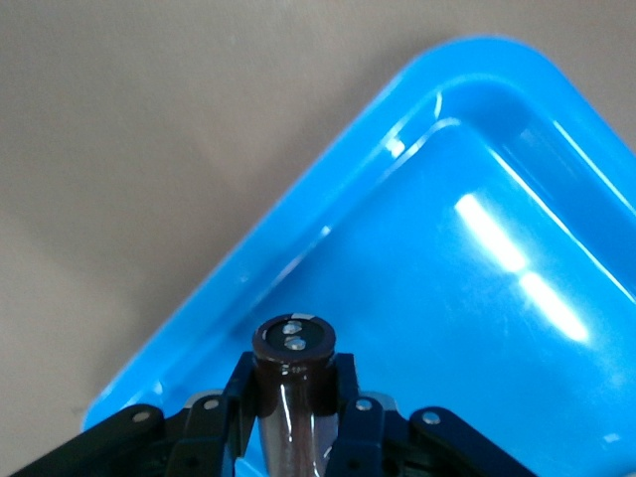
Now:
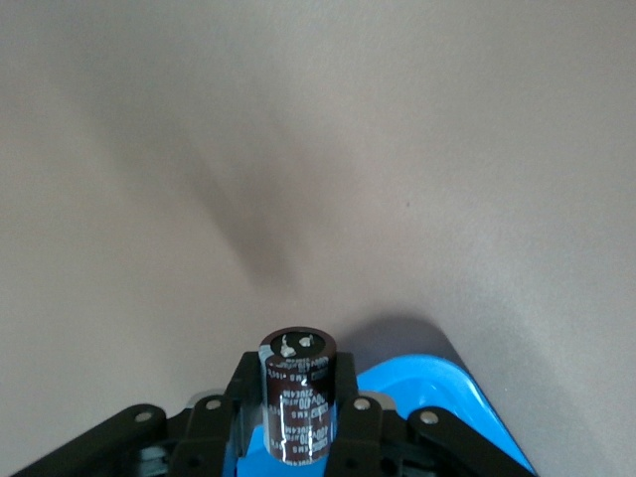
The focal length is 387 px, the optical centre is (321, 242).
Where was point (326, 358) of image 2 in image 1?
moved
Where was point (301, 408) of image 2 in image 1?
moved
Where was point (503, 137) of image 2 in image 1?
out of view
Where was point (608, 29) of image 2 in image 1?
out of view
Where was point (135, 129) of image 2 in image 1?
out of view
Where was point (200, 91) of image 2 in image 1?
out of view
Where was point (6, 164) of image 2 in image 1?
out of view
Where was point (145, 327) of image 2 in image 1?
[48, 177]
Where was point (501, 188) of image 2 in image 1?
out of view
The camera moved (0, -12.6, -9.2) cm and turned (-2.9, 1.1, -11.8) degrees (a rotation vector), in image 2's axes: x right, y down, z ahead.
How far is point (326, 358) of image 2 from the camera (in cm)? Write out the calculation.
Match in image 1: it moved, so can't triangulate
Depth by eye ≈ 14.7 cm
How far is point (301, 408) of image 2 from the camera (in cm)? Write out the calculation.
Match in image 1: it moved, so can't triangulate
Depth by eye ≈ 14.6 cm
